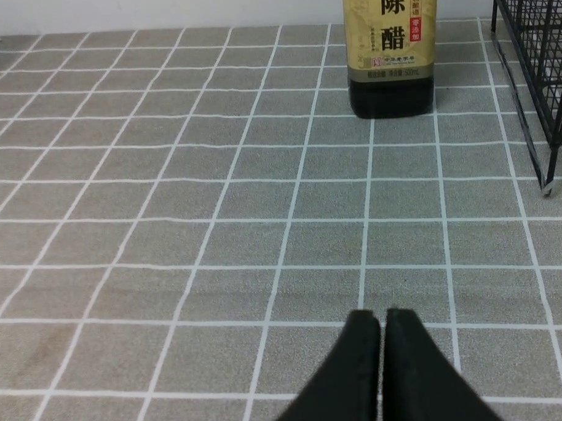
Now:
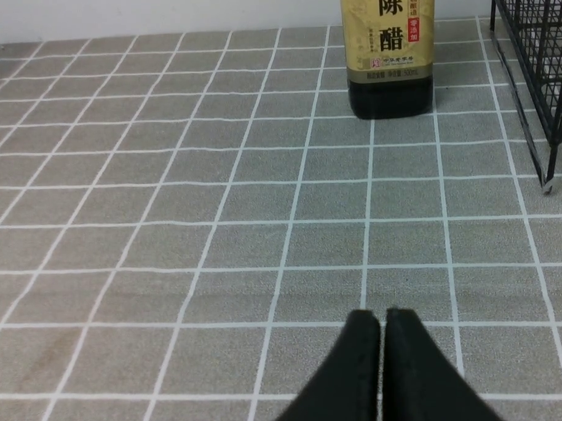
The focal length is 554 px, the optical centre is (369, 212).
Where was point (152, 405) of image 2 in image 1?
[147, 403]
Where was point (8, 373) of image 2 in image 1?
[1, 368]
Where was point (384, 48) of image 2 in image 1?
[385, 47]
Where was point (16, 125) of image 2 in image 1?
[13, 118]
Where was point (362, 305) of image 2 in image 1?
[360, 305]
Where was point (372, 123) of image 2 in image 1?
[372, 122]
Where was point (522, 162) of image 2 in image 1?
[522, 164]
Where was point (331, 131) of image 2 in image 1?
[330, 130]
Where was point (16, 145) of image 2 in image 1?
[13, 139]
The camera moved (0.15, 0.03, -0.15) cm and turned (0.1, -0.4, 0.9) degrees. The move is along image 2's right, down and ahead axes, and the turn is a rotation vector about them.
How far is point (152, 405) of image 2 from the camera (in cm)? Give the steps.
Match in image 1: (147, 403)
Lens distortion: small
Without the rotation = (147, 403) rotated by (-0.1, 0.4, -0.9) degrees = (154, 407)
Disparity in x = 154 - 152 = 2 px, too small to triangulate
Estimated depth ≈ 25.8 cm
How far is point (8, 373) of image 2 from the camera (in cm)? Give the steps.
Match in image 1: (1, 368)
Lens distortion: small
Without the rotation = (1, 368) rotated by (-0.1, 0.4, -0.9) degrees = (9, 374)
Disparity in x = 9 - 8 = 1 px, too small to triangulate
Estimated depth ≈ 27.3 cm
